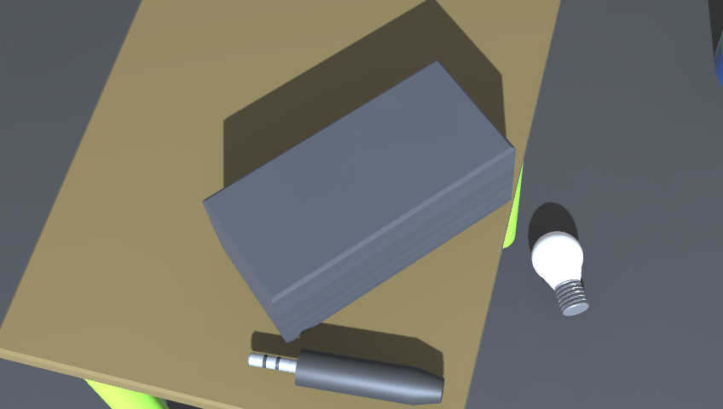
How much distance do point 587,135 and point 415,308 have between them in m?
0.24

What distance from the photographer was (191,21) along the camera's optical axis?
360 mm

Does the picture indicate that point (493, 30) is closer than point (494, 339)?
Yes

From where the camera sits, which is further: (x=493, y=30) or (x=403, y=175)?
(x=493, y=30)

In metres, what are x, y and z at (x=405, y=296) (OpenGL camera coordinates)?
(0.012, -0.026, -0.312)

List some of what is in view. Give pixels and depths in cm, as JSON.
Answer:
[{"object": "plug", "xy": [358, 377], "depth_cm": 29.2}, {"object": "block", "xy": [362, 198], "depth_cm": 29.1}]

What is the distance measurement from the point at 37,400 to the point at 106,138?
0.628 feet

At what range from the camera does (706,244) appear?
0.50m

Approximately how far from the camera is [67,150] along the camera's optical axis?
54.6 cm

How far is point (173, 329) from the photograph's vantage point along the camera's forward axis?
12.30 inches

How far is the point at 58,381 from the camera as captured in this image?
493mm

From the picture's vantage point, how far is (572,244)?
0.48 m

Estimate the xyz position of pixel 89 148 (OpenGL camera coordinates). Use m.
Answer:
(-0.082, 0.017, -0.341)

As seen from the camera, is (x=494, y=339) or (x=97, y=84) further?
(x=97, y=84)

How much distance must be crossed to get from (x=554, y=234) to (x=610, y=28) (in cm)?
12.8

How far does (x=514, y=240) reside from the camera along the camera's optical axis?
0.51 m

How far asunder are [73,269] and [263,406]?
70 millimetres

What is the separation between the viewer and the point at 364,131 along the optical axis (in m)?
0.30
